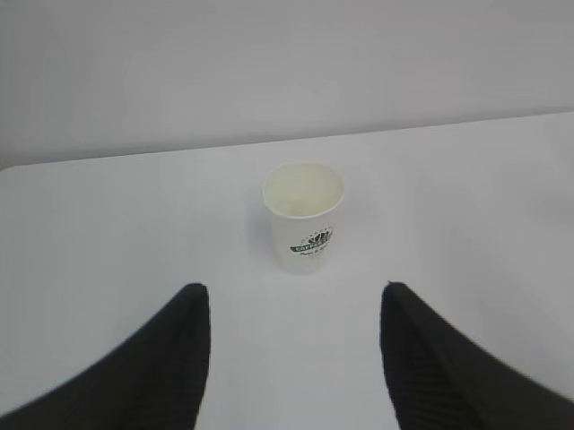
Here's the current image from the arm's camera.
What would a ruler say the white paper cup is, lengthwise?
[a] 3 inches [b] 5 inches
[b]
